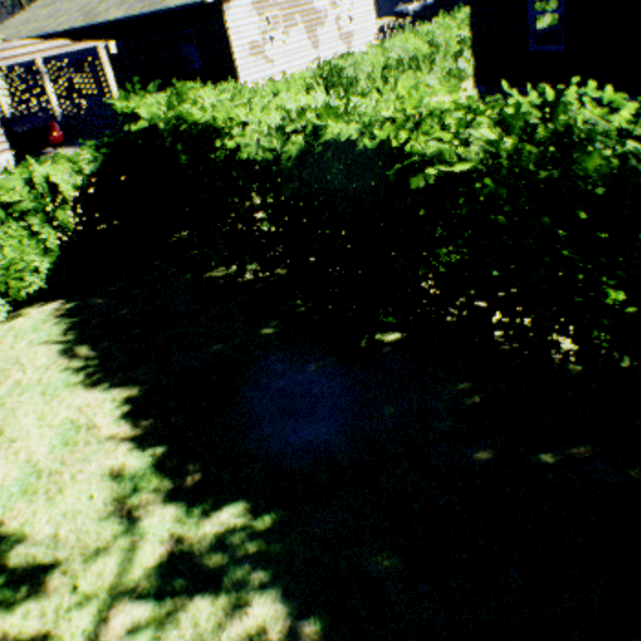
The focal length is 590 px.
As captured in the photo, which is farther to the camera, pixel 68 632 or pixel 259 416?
pixel 259 416

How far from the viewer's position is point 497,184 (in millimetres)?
4338

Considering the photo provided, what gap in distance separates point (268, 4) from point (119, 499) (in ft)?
74.0

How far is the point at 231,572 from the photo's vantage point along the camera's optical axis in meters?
5.11

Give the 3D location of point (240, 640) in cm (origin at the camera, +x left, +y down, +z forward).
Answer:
(59, 235, 460)

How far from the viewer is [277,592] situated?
488 cm

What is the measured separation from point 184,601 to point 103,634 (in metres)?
0.64

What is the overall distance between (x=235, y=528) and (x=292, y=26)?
23880mm

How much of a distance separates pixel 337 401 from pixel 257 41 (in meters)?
20.7

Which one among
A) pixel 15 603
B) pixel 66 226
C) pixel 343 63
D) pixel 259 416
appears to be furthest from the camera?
pixel 343 63

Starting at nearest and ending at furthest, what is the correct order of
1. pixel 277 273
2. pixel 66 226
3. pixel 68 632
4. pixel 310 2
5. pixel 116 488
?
pixel 68 632
pixel 116 488
pixel 277 273
pixel 66 226
pixel 310 2

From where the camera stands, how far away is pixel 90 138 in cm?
2455

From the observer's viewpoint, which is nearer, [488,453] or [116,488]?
[488,453]

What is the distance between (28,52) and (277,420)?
18.4 metres

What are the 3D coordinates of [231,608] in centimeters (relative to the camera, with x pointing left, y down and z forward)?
(69, 223, 483)

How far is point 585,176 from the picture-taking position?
394 cm

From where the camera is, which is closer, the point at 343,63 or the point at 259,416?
the point at 259,416

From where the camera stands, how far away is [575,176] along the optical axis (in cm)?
404

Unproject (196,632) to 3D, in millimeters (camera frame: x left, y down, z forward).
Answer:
(938, 2355, 4722)

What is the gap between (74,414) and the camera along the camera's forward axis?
7.50 m

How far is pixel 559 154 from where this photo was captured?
4017 mm

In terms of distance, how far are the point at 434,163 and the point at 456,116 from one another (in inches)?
24.6

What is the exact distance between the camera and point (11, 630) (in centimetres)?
505
